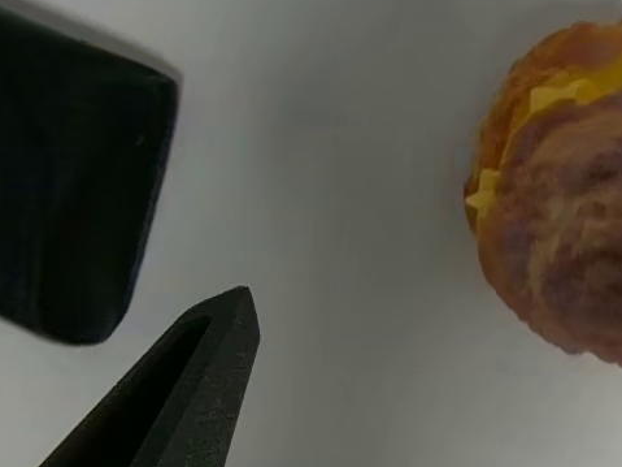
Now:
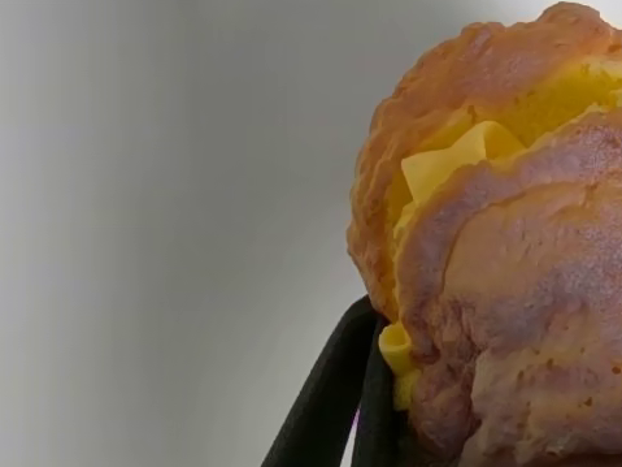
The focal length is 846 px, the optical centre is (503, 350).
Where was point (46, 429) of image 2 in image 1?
[532, 413]
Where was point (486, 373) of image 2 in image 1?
moved
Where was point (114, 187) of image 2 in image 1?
out of view
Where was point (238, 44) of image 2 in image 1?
out of view
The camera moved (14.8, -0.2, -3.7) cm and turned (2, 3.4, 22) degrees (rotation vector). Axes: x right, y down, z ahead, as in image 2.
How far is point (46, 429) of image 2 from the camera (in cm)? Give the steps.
In image 1: (532, 413)
Lens distortion: small
Without the rotation = (532, 413) rotated by (-2, -3.4, -22) degrees = (510, 436)
Disparity in x = 510 - 46 = 464 px
Pixels from centre = 510 - 503 = 7 px
Depth = (focal length · move right - pixels from centre · move ahead) / disparity = (846 · 14.8 - 7 · (-3.7)) / 464 = (12520.8 - (-25.9)) / 464 = 12546.7 / 464 = 27.0 cm
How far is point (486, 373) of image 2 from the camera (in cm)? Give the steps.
In image 1: it moved, so can't triangulate
Depth ≈ 9.7 cm
